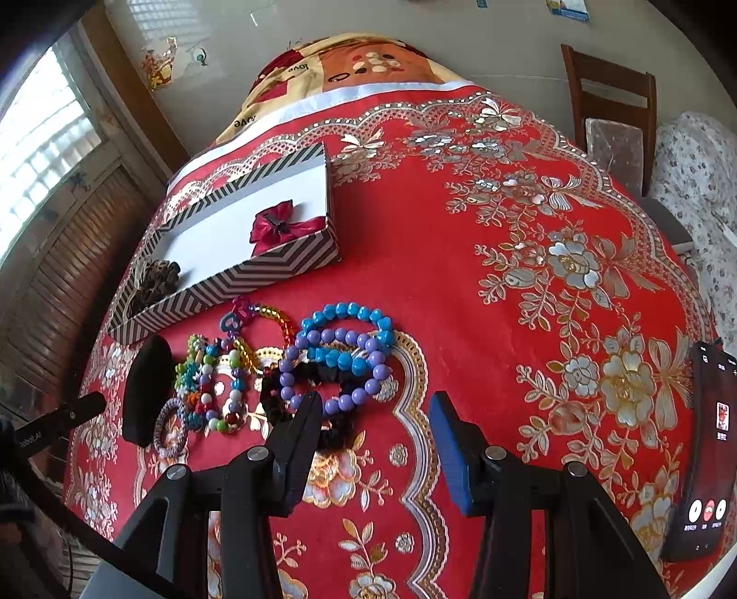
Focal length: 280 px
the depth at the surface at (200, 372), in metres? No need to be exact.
0.21 metres
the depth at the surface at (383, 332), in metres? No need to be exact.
0.18 metres
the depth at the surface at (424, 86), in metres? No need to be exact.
0.37 metres
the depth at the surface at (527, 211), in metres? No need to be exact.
0.21 metres
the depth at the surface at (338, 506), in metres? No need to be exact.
0.14 metres
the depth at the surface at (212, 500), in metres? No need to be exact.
0.06 metres
